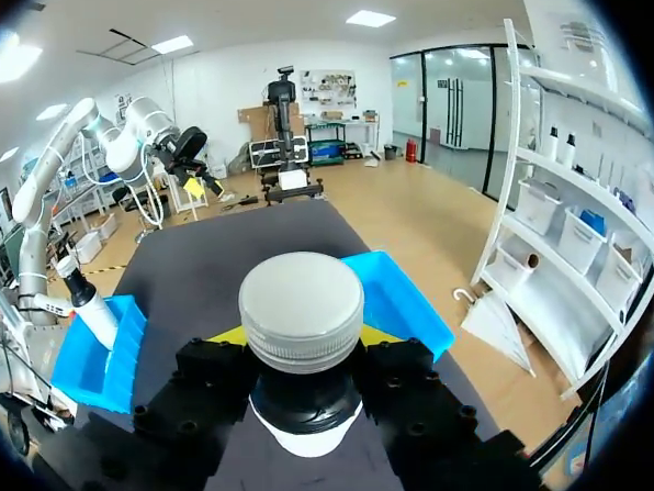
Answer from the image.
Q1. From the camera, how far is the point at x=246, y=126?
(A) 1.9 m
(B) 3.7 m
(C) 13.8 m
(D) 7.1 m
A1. B

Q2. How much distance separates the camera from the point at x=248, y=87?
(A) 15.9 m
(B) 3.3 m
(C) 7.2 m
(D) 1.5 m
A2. B

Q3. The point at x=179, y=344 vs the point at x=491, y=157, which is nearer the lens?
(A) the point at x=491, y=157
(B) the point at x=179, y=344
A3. B

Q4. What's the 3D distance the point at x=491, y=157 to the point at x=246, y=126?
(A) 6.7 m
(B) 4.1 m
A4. B

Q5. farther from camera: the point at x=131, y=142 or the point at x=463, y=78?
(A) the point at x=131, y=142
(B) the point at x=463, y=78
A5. B

